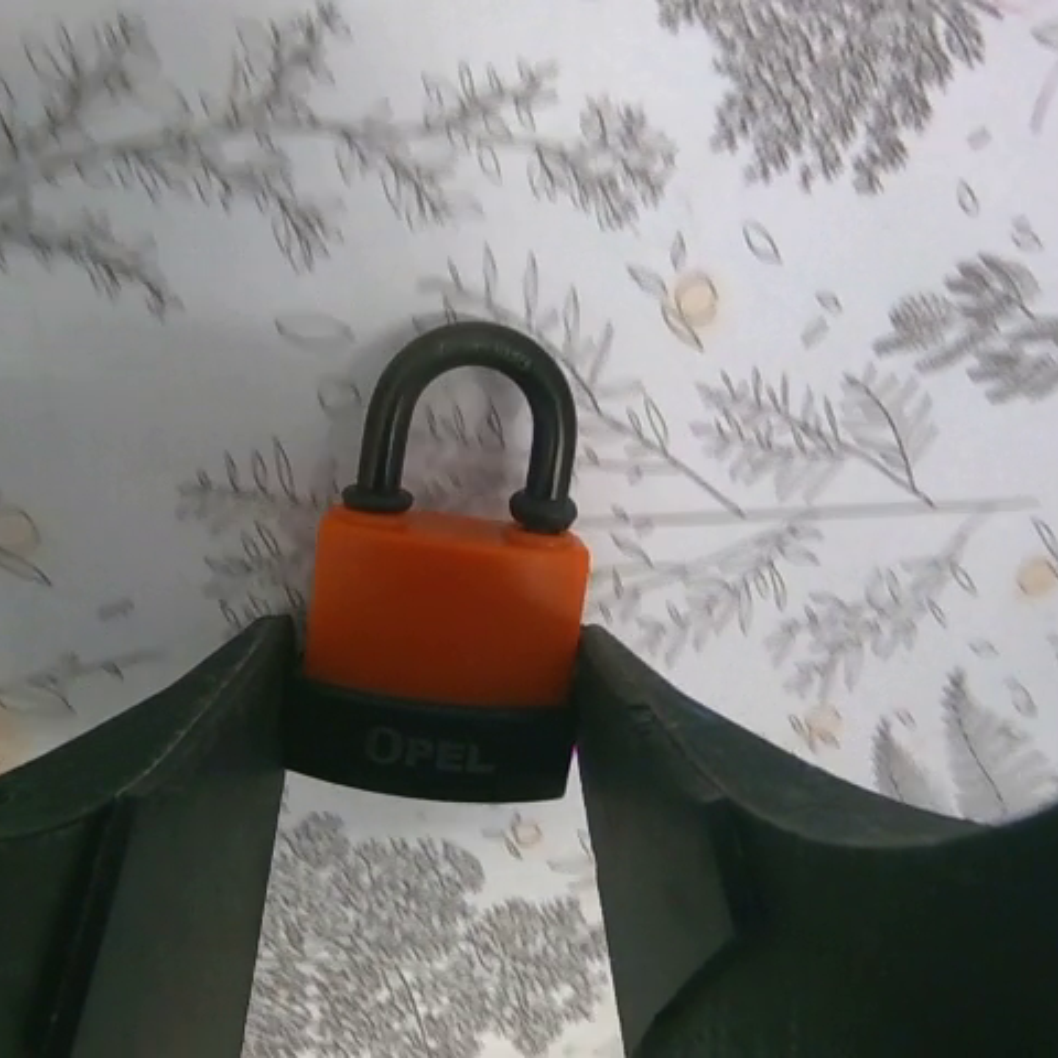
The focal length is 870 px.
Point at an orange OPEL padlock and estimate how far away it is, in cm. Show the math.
Location: (428, 693)
Opposite edges: (423, 796), (466, 322)
Size in the image = √((466 - 423)² + (796 - 322)²) = 476 px
Real size ≈ 7.3 cm
Depth = focal length · real size / size in the image = 870 · 7.3 / 476 = 13.3 cm
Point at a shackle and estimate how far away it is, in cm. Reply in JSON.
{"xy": [472, 342], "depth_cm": 12.9}
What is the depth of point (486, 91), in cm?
12.6
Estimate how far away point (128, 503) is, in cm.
13.7
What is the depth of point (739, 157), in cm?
13.8
